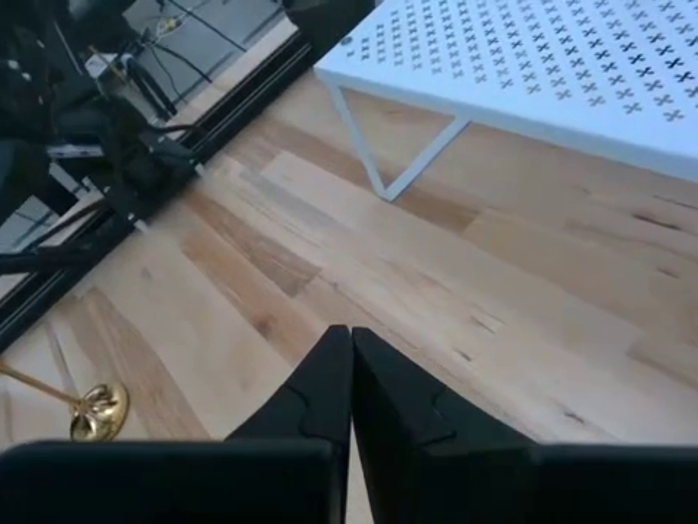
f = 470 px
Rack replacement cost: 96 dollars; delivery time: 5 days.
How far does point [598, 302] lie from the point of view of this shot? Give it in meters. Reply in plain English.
About 0.336 metres from the camera.
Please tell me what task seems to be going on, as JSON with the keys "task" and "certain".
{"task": "unclear; the gripper is over a wooden surface near a white rack and a gold-coloured object", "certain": false}
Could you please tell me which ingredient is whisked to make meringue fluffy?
Egg whites
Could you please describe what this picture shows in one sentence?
A black gripper is over a light wooden surface with a white perforated metal rack, a shiny gold-coloured object at the left, and dark equipment and cables beyond the edge.
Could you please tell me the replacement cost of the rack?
The replacement cost of the rack is 96 dollars.
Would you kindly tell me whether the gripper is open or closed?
Closed, or very nearly so
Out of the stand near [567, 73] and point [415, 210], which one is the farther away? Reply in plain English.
Point [415, 210] sits farther back.
